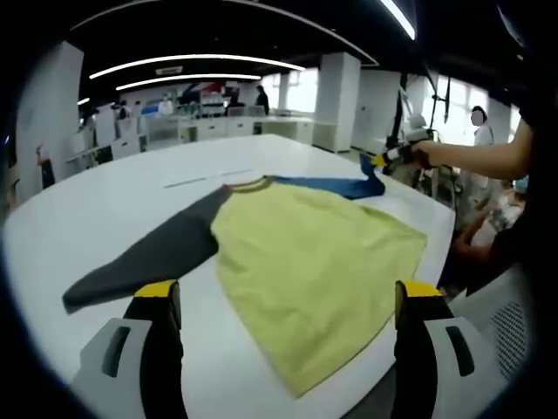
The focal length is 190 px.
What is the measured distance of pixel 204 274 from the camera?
0.22m

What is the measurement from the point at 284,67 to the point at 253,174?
648.8cm

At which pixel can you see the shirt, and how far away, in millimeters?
(305,253), 271 millimeters

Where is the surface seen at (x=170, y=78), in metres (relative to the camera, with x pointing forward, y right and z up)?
(4.212, -3.920, 4.280)

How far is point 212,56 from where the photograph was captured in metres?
3.58

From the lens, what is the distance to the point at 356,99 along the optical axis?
4003mm

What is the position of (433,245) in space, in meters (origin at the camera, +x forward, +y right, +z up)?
(0.299, 0.318, -0.088)

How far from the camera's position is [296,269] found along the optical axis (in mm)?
243

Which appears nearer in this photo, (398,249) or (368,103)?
(398,249)

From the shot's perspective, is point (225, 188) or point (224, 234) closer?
point (224, 234)

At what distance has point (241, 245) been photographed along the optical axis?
0.26m

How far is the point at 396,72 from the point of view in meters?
3.29

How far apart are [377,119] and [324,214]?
5.06 metres

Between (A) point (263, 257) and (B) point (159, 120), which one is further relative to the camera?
(B) point (159, 120)

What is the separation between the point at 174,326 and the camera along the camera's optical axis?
0.06 m

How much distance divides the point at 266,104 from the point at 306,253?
482.3 cm

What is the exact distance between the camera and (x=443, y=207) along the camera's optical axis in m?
0.47

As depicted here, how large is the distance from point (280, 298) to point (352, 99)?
4.95 metres
